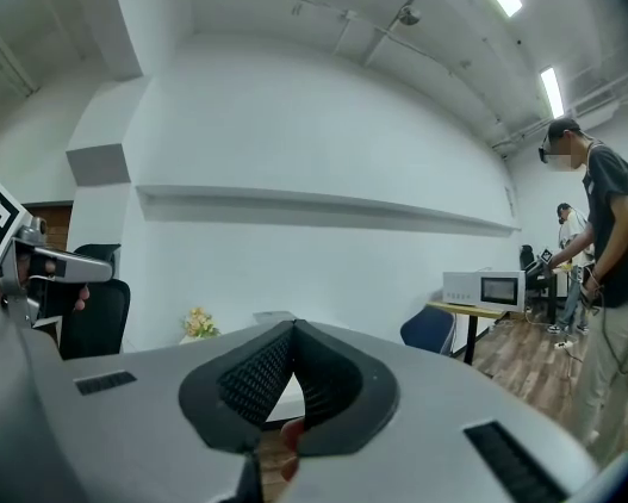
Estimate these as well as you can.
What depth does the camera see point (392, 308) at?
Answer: About 127.2 centimetres.
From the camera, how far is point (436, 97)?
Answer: Its depth is about 162.1 centimetres.
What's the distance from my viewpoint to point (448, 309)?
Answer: 119.4 centimetres.
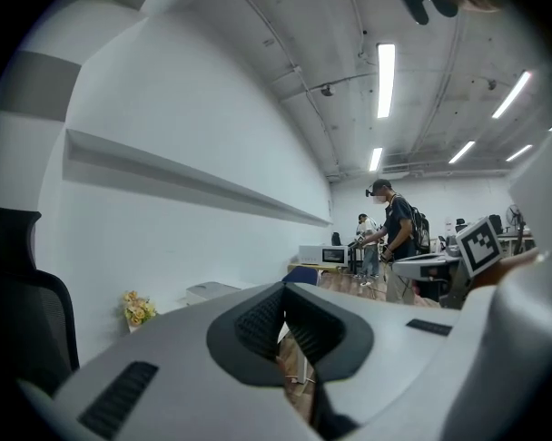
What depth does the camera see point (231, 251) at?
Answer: About 101.2 centimetres.
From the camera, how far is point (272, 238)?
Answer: Its depth is about 151.3 centimetres.
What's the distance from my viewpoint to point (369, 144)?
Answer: 277.0 centimetres.
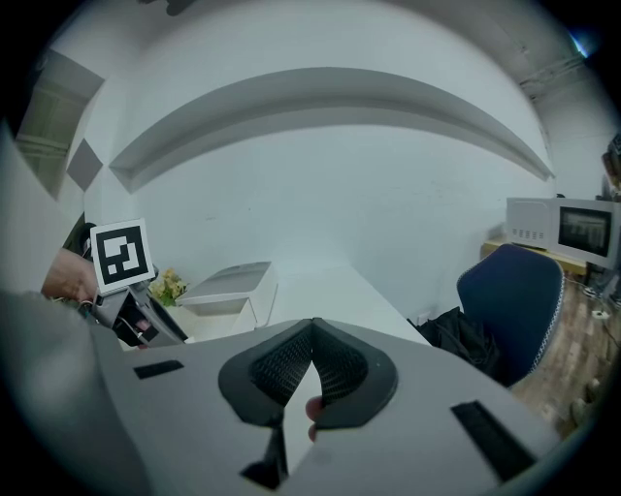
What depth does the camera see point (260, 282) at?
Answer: About 31.3 centimetres.
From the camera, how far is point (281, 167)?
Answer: Its depth is about 49.7 centimetres.
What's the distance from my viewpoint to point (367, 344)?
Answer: 6.9 centimetres.
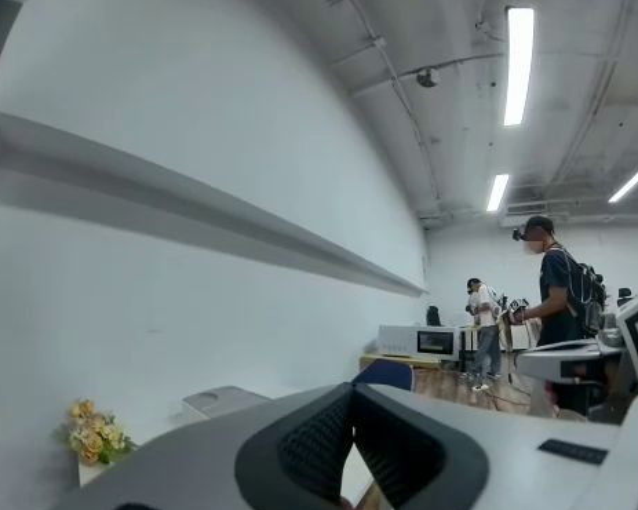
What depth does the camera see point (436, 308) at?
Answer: About 400.3 centimetres.
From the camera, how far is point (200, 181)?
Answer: Its depth is about 57.3 centimetres.
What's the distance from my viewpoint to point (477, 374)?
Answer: 216.8 centimetres.
